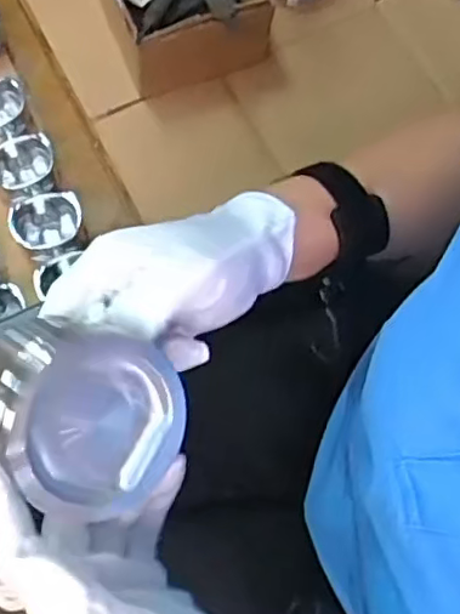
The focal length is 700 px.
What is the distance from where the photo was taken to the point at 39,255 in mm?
728

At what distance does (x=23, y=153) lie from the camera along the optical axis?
753 mm

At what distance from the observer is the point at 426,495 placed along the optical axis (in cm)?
28.9

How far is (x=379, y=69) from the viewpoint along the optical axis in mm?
809

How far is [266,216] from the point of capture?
343 millimetres

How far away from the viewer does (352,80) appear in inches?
31.55

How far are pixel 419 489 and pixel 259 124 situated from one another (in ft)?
1.825

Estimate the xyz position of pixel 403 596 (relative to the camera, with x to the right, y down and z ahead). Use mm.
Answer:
(71, 122, 309)

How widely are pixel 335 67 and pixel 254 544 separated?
535 millimetres

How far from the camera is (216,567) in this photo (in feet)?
1.656

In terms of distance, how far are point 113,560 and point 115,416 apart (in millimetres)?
87

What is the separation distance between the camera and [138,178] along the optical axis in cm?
76.8

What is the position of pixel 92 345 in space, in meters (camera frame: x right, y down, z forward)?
(-0.055, 0.015, 0.269)

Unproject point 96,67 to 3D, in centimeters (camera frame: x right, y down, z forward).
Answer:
(-15.5, -27.3, 77.3)

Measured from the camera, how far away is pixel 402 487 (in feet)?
0.982

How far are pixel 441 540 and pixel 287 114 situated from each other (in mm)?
579

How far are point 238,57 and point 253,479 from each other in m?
0.472
